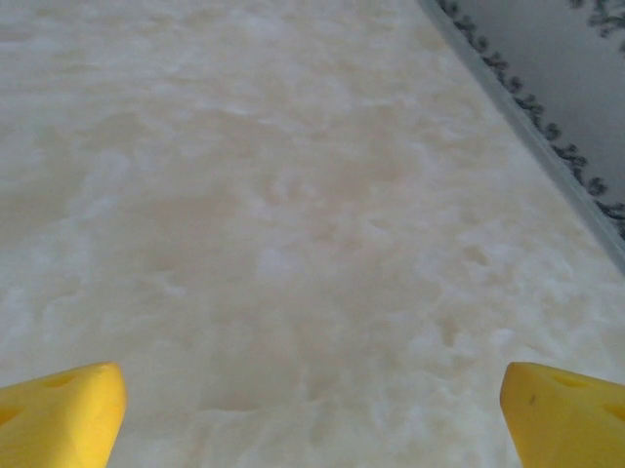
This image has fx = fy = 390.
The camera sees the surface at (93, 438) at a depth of 8.1 centimeters.
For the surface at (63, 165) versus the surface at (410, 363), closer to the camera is the surface at (410, 363).
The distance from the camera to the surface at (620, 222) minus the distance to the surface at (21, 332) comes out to 8.9 centimeters.
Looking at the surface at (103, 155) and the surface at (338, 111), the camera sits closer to the surface at (103, 155).
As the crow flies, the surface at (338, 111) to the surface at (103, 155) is 14.5 centimeters.
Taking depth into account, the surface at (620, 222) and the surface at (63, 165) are 34.1 centimeters apart.
